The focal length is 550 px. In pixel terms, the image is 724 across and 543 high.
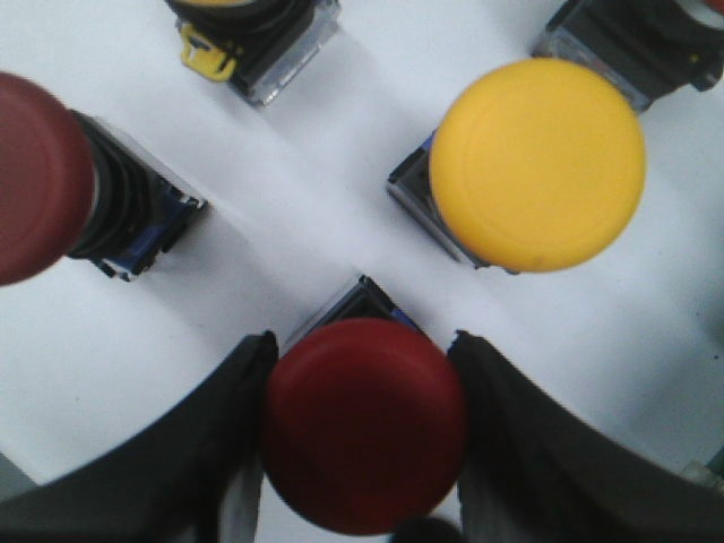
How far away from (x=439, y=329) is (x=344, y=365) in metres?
0.079

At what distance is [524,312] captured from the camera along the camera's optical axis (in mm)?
175

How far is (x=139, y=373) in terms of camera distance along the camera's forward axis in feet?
0.561

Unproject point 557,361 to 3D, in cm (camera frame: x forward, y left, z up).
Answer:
(17.5, -6.1, -3.6)

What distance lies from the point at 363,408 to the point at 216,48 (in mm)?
93

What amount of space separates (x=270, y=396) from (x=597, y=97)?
0.262 ft

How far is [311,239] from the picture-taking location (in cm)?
17.3

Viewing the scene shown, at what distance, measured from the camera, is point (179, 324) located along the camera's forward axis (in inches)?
6.74

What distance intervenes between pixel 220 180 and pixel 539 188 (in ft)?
0.346

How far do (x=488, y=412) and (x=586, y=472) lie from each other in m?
0.029

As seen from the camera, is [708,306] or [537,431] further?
[708,306]

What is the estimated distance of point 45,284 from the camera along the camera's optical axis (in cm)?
17.0

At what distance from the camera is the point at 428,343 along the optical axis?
10.6 cm

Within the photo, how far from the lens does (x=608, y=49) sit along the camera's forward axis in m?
0.144

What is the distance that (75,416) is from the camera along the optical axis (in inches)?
6.70

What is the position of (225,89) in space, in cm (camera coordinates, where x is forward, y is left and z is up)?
(17.1, 4.2, 4.8)

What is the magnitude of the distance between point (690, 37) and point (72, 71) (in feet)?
0.548

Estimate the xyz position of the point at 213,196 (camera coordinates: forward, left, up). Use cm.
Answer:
(17.1, 4.6, 1.5)

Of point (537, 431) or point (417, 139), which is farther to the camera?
point (417, 139)

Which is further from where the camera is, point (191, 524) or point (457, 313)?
point (457, 313)

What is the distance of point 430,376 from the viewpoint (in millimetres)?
101
